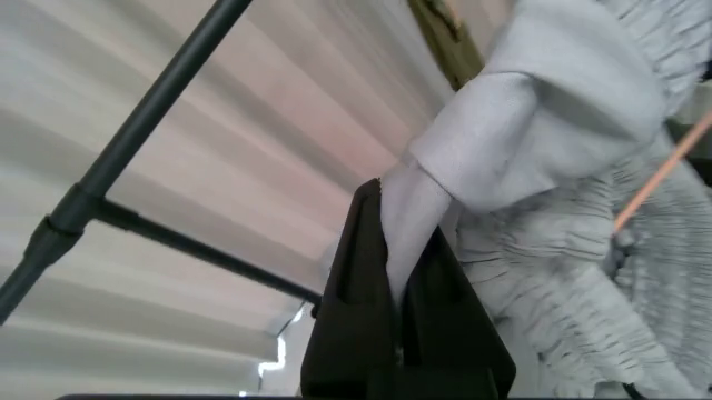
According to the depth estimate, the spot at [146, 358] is 1279 mm from the camera.
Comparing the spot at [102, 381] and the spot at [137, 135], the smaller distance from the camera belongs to the spot at [137, 135].
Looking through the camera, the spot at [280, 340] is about 1668 mm away.
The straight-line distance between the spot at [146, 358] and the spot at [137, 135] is 1235 mm.
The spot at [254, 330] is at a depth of 1582 mm.
